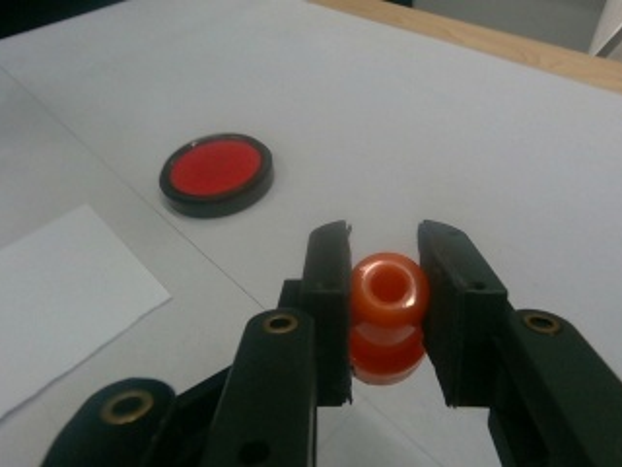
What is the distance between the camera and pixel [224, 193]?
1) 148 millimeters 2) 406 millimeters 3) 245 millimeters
3
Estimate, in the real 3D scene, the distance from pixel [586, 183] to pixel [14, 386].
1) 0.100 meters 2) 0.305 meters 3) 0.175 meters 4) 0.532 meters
2
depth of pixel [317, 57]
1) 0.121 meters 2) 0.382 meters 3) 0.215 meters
2
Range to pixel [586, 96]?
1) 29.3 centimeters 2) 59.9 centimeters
1
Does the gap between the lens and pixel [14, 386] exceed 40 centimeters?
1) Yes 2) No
2
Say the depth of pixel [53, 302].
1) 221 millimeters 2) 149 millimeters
1
